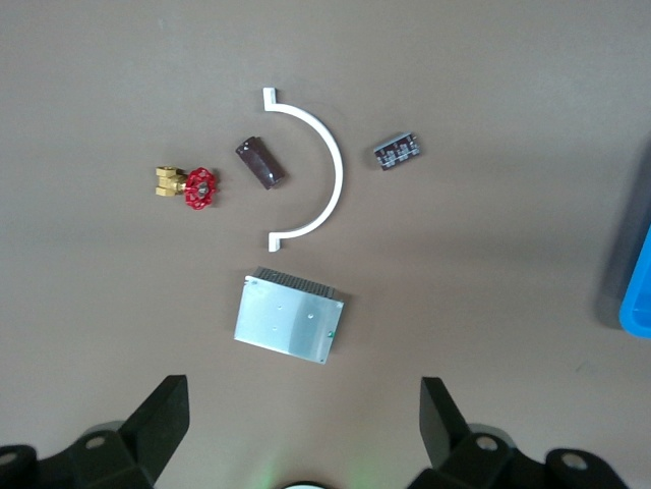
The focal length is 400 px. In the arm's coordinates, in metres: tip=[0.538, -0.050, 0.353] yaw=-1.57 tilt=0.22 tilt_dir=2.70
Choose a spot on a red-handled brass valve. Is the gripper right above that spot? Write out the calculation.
Red-handled brass valve: at (197, 185)
Going straight down, the gripper lands at: (346, 218)
Gap right in the picture ≈ -0.176 m
Gap up in the picture ≈ 0.048 m
Picture right, in the arm's axes = (cos(yaw), sin(yaw)) = (cos(-1.57), sin(-1.57)) = (0.001, -1.000)
Picture up, in the arm's axes = (-sin(yaw), cos(yaw)) = (1.000, 0.001)
Move = gap right × picture right + gap up × picture up = -0.176 × (0.001, -1.000) + 0.048 × (1.000, 0.001) = (0.048, 0.176) m
New position = tip + move = (0.538, -0.050) + (0.048, 0.176) = (0.586, 0.126) m
Distance to move = √(0.048² + 0.176²) = 0.182 m
Lined up (within 0.02 m)? 0.182 ≥ 0.02, so no
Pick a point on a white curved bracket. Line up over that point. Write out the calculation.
White curved bracket: at (268, 92)
Going straight down, the gripper lands at: (346, 218)
Gap right in the picture ≈ -0.086 m
Gap up in the picture ≈ 0.152 m
Picture right, in the arm's axes = (cos(yaw), sin(yaw)) = (cos(-1.57), sin(-1.57)) = (0.001, -1.000)
Picture up, in the arm's axes = (-sin(yaw), cos(yaw)) = (1.000, 0.001)
Move = gap right × picture right + gap up × picture up = -0.086 × (0.001, -1.000) + 0.152 × (1.000, 0.001) = (0.152, 0.086) m
New position = tip + move = (0.538, -0.050) + (0.152, 0.086) = (0.690, 0.036) m
Distance to move = √(0.152² + 0.086²) = 0.175 m
Lined up before the move (within 0.02 m)? 0.175 ≥ 0.02, so no
